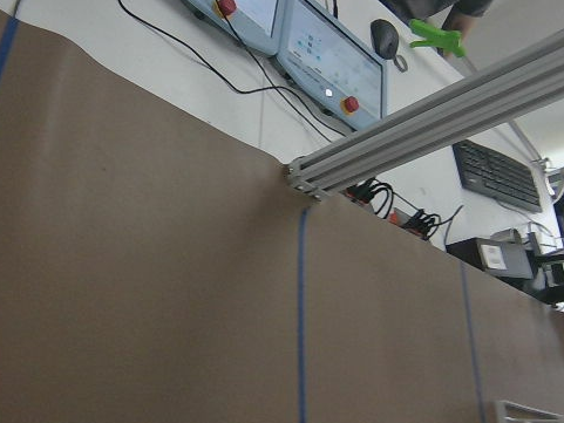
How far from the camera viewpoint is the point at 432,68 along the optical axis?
1.444m

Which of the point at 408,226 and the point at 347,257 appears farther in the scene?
the point at 408,226

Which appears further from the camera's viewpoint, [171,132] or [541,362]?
[541,362]

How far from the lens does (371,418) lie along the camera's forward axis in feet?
2.295

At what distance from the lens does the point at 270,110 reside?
91.8cm

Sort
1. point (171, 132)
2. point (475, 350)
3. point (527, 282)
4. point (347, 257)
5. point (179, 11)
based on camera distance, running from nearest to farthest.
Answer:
1. point (171, 132)
2. point (347, 257)
3. point (179, 11)
4. point (475, 350)
5. point (527, 282)

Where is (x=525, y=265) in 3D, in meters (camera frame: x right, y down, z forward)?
(0.555, 0.123, 1.286)

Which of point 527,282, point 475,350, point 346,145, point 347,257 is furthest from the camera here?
point 527,282

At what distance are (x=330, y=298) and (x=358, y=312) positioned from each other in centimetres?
5.7

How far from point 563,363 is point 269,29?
0.893 metres

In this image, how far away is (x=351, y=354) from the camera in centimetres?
71.1

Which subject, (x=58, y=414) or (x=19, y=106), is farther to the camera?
(x=19, y=106)

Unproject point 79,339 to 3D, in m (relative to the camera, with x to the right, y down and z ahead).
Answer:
(-0.176, 0.111, 0.465)

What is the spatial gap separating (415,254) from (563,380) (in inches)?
19.59

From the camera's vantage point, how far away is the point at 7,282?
436 mm

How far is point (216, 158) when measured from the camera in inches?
25.42

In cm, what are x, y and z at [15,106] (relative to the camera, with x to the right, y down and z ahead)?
(-24.4, -9.7, 48.5)

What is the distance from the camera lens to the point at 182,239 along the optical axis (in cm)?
57.5

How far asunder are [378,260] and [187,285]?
35.0 centimetres

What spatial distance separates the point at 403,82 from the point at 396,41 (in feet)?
0.319

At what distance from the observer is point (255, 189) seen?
67.8 cm

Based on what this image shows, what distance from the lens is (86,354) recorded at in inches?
18.32

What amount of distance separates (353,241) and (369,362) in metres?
0.167
